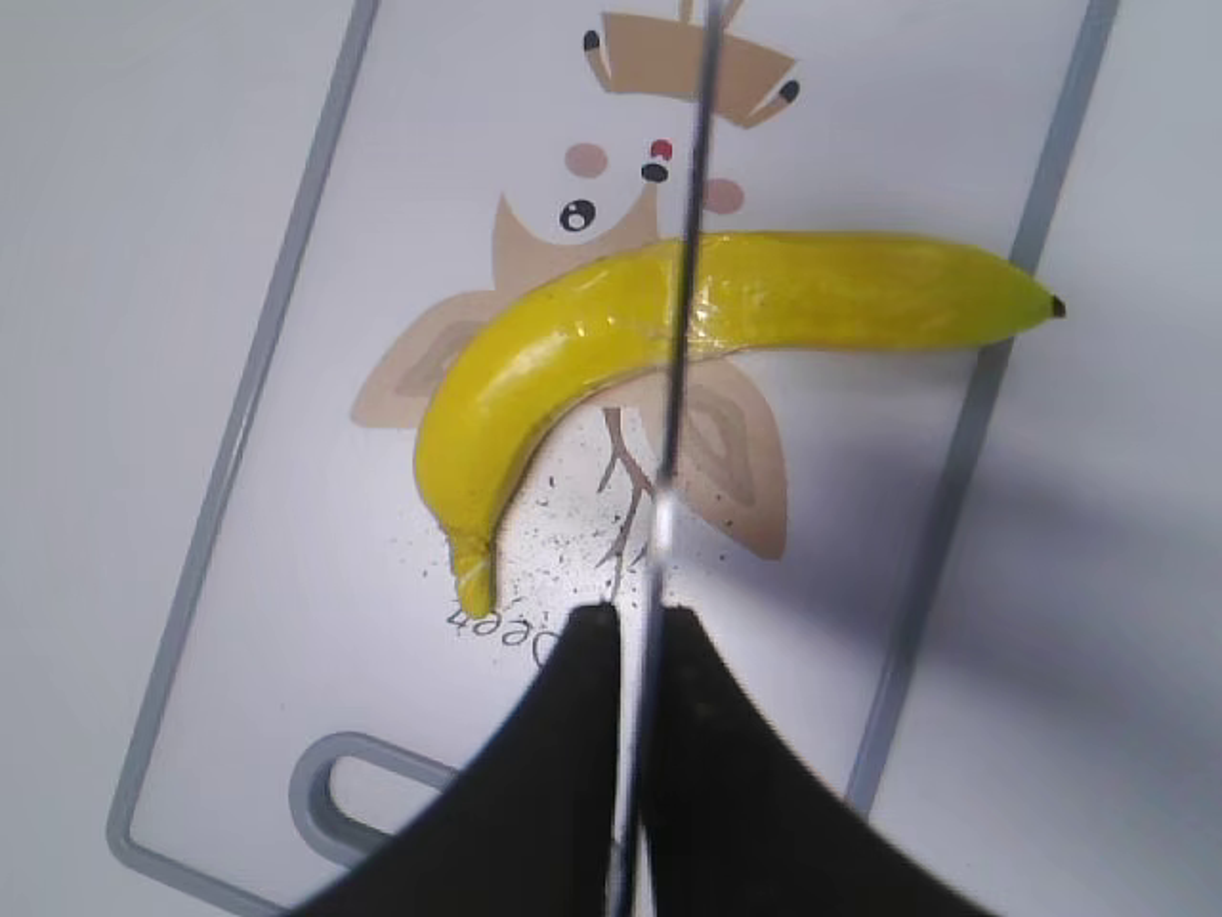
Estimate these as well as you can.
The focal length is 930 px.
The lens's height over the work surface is 11.2 inches.
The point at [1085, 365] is 0.0 inches above the work surface.
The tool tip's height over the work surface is 6.5 inches.
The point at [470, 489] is 1.1 inches above the work surface.
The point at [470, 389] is 1.4 inches above the work surface.
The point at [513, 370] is 1.5 inches above the work surface.
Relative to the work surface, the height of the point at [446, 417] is 1.3 inches.
